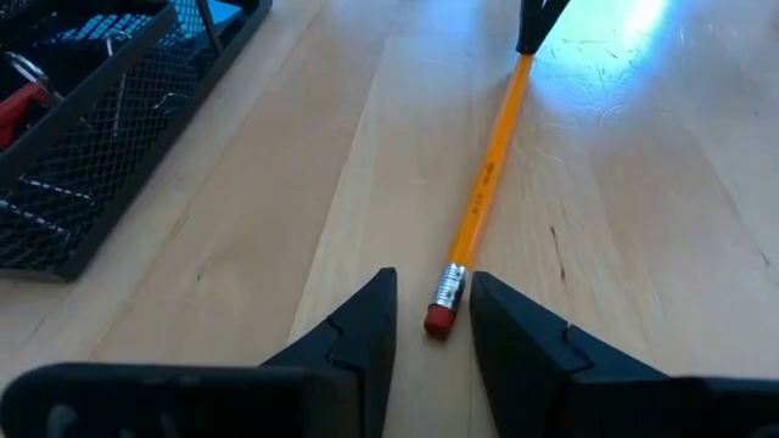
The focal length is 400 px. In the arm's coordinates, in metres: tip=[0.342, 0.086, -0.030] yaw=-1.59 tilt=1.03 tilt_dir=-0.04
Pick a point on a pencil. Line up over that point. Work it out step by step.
Pencil: at (442, 310)
Going straight down, the gripper lands at: (429, 291)
Offset right in the image ≈ 0.001 m
Offset up in the image ≈ -0.011 m
Image right, in the arm's axes = (cos(yaw), sin(yaw)) = (cos(-1.59), sin(-1.59)) = (-0.019, -1.000)
Image up, in the arm's axes = (-sin(yaw), cos(yaw)) = (1.000, -0.019)
Move = offset right × image right + offset up × image up = 0.001 × (-0.019, -1.000) + (-0.011) × (1.000, -0.019) = (-0.011, -0.001) m
Goal = tip + move = (0.342, 0.086) + (-0.011, -0.001) = (0.331, 0.085) m
Distance to move = √((-0.011)² + (-0.001)²) = 0.011 m
Already lined up (within 0.02 m)? 0.011 < 0.02, so yes
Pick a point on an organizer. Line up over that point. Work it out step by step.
Organizer: at (134, 60)
Going straight down, the gripper lands at: (429, 291)
Offset right in the image ≈ -0.105 m
Offset up in the image ≈ 0.081 m
Image right, in the arm's axes = (cos(yaw), sin(yaw)) = (cos(-1.59), sin(-1.59)) = (-0.019, -1.000)
Image up, in the arm's axes = (-sin(yaw), cos(yaw)) = (1.000, -0.019)
Move = offset right × image right + offset up × image up = -0.105 × (-0.019, -1.000) + 0.081 × (1.000, -0.019) = (0.083, 0.103) m
Goal = tip + move = (0.342, 0.086) + (0.083, 0.103) = (0.425, 0.189) m
Distance to move = √(0.083² + 0.103²) = 0.132 m
Already lined up (within 0.02 m)? 0.132 ≥ 0.02, so no
